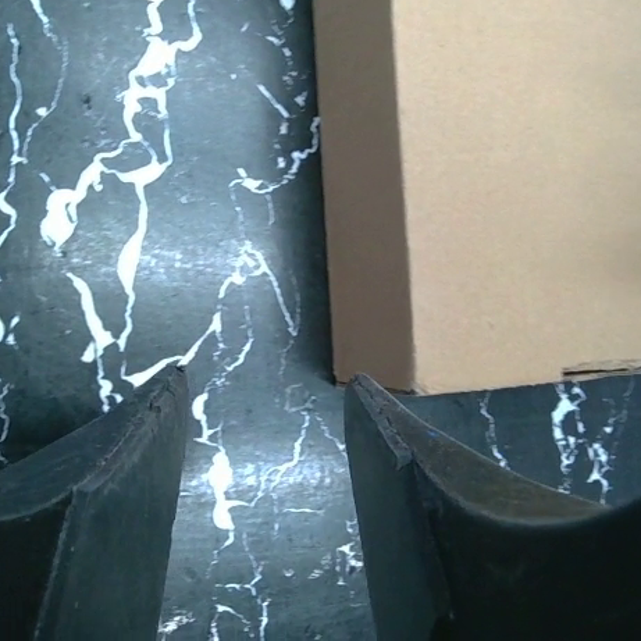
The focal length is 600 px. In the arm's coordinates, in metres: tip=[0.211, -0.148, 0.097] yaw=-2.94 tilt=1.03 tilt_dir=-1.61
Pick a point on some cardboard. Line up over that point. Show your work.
Cardboard: pixel (547, 224)
Spot straight below the gripper: (186, 381)
Offset right in the picture ≈ 0.112 m
Offset up in the picture ≈ 0.056 m
Picture right, in the arm's axes = (cos(yaw), sin(yaw)) = (cos(-2.94), sin(-2.94)) = (-0.980, -0.200)
Picture up, in the arm's axes = (-sin(yaw), cos(yaw)) = (0.200, -0.980)
Move = offset right × picture right + offset up × picture up = 0.112 × (-0.980, -0.200) + 0.056 × (0.200, -0.980) = (-0.099, -0.077) m
Goal = tip + move = (0.211, -0.148) + (-0.099, -0.077) = (0.112, -0.225) m
Distance to move = √((-0.099)² + (-0.077)²) = 0.125 m
Lined up to begin with (within 0.02 m)? 0.125 ≥ 0.02, so no
